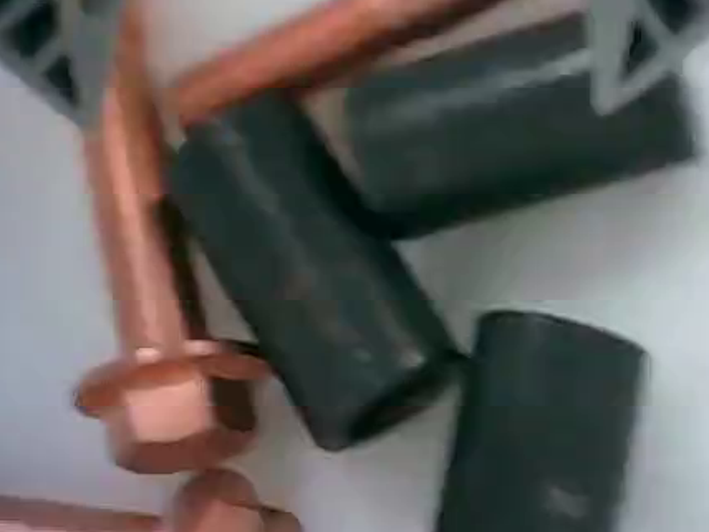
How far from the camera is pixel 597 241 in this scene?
0.19 metres

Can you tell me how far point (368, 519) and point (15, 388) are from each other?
3.63 inches

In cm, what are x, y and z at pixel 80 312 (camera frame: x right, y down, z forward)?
(-6.1, 1.0, 16.6)

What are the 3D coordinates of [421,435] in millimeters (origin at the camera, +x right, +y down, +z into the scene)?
(17, 43, 193)

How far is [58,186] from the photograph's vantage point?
6.20 inches

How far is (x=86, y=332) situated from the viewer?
0.17 metres

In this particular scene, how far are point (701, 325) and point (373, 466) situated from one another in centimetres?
9.1

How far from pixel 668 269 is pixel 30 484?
0.16 m

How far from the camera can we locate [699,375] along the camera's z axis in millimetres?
202

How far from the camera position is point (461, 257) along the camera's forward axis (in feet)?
0.59

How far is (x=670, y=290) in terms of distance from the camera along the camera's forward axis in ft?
0.63

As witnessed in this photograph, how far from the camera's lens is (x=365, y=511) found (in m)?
0.20

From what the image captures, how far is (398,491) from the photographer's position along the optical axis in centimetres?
19.5

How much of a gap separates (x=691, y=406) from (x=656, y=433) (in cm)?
1.1
